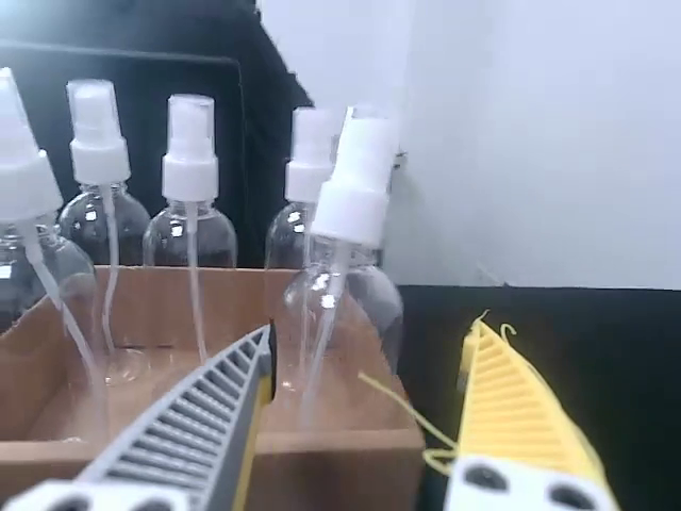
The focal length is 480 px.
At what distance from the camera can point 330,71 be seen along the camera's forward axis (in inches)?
56.71

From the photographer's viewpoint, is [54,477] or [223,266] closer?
[54,477]

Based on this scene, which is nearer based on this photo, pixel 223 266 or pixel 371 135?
pixel 371 135

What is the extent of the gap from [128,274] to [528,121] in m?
1.14

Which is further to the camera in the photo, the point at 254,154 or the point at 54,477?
the point at 254,154

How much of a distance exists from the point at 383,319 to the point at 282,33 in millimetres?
1373

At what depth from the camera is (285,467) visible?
14.5 cm

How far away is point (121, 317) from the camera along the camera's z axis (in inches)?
9.86

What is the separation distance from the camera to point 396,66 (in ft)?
4.83

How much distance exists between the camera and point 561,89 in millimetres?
1064

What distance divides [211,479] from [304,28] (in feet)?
4.78

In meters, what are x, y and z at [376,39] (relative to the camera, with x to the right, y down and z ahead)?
(0.143, -0.613, 1.427)

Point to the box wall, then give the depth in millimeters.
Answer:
(341, 459), 146 millimeters

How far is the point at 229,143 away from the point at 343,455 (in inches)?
15.79

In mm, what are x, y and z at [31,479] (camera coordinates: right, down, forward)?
(-88, 68, 143)

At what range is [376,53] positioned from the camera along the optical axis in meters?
1.44

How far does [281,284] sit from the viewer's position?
23.9cm

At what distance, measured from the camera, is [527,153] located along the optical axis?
3.886 ft
